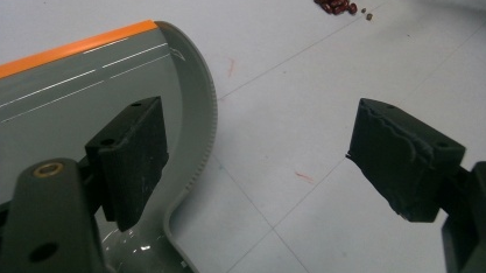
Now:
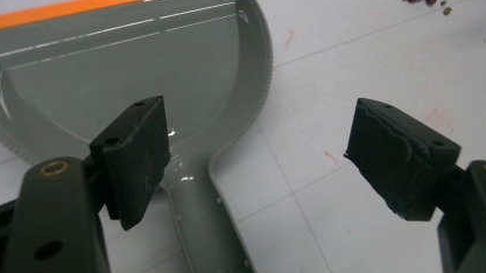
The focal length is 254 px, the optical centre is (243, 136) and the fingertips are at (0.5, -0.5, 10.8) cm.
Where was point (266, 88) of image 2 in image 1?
[213, 119]
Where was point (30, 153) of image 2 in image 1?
out of view
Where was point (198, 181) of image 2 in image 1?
[155, 247]
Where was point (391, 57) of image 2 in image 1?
[333, 65]
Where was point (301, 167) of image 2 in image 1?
[274, 196]
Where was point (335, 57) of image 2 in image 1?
[280, 76]
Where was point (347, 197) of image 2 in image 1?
[333, 216]
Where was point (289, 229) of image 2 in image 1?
[279, 271]
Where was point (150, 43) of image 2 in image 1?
[96, 93]
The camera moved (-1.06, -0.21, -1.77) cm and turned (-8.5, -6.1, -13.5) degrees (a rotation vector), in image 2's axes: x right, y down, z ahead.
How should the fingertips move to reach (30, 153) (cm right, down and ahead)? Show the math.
In image 1: out of view, so can't triangulate
Depth by eye: about 14.3 cm
Right of the camera = (x - centre x) * depth / focal length = (30 - 243) * 14.3 / 254 = -12.0 cm
Down from the camera = (y - centre y) * depth / focal length = (153 - 136) * 14.3 / 254 = 1.0 cm
Offset = (right, down, depth) - fingertips = (-12.0, 1.0, 14.3) - (0.5, -0.5, 10.8) = (-12.5, 1.5, 3.5) cm
If I closed now, would that point be between the fingertips? no
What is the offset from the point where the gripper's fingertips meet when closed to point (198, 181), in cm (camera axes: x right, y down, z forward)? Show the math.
In image 1: (155, 247)
Lens distortion: small
With the camera's turn undone = (155, 247) rotated by (8.5, 6.1, 13.5) degrees = (170, 184)
Disparity in x = 170 - 198 = -28 px
Pixels from centre = 170 - 243 = -73 px
Depth = (focal length * move right - pixels from centre * move ahead) / disparity = (254 * (-1.06) - (-73) * (-1.77)) / (-28) = (-269.24 - 129.21) / (-28) = -398.45 / (-28) = 14.2 cm
Right of the camera = (x - centre x) * depth / focal length = (198 - 243) * 14.2 / 254 = -2.5 cm
Down from the camera = (y - centre y) * depth / focal length = (181 - 136) * 14.2 / 254 = 2.5 cm
Offset = (right, down, depth) - fingertips = (-2.5, 2.5, 14.2) - (0.5, -0.5, 10.8) = (-3.0, 3.0, 3.4) cm
If I closed now, would that point be between the fingertips? no
